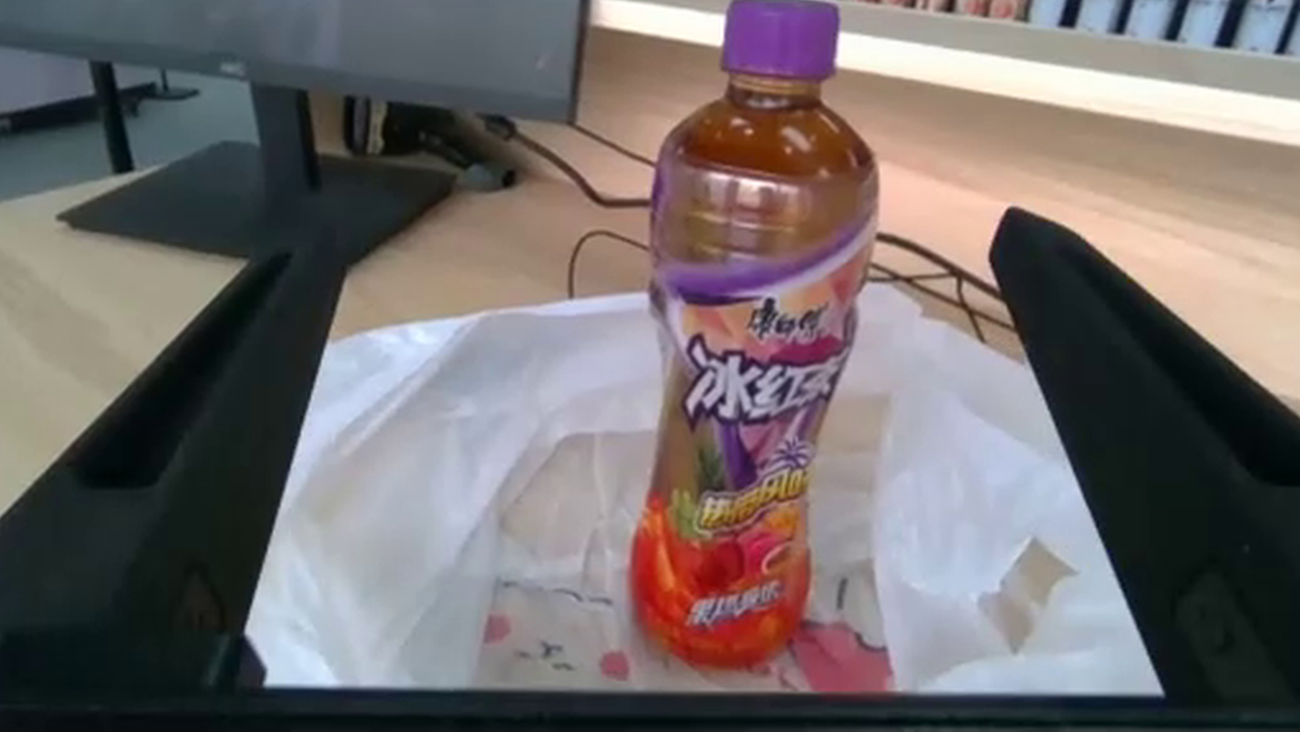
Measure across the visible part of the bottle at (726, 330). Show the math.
Real size: about 5.4 cm
Opposite edges: (658, 325), (851, 340)
Size in the image = sqrt((851 - 658)^2 + (340 - 325)^2) = 194 px
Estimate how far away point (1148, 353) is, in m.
0.091
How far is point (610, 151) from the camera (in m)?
0.662
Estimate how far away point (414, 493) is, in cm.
31.0
